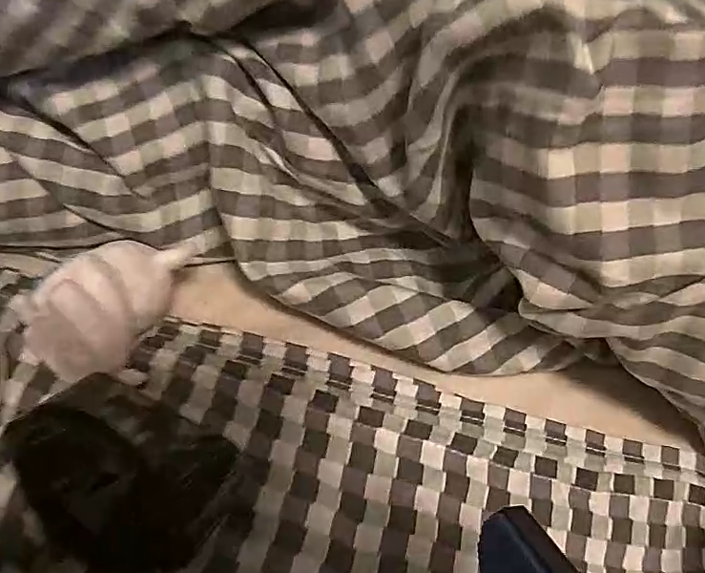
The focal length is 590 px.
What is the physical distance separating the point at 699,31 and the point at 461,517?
0.605 feet

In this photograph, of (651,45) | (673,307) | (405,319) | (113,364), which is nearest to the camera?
(651,45)

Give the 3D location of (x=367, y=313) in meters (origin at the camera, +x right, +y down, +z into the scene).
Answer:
(0.006, 0.011, 0.237)

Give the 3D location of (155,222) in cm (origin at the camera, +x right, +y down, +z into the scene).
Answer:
(-8.6, -2.9, 24.9)

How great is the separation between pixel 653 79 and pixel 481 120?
60 millimetres

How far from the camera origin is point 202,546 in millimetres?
177

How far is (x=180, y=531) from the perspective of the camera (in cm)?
15.1

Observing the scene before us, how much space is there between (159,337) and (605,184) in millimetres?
179

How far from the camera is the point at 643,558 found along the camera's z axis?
7.86 inches

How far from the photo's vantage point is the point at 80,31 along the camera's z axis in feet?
0.627

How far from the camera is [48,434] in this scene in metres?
0.153

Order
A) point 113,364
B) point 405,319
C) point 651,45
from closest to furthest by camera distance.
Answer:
point 651,45 → point 113,364 → point 405,319

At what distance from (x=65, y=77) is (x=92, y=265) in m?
0.091

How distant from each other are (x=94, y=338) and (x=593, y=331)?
176mm

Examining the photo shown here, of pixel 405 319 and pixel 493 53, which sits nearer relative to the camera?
pixel 493 53

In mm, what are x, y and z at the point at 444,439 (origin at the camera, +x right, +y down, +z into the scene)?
(36, 58, 220)

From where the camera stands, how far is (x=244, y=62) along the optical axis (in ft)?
0.722

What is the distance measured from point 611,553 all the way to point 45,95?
301 millimetres

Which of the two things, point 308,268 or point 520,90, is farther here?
point 308,268

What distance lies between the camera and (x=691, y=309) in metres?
0.178

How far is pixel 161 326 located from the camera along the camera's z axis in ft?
0.781

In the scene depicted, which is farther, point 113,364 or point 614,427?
point 614,427

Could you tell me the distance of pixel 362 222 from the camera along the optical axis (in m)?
0.260
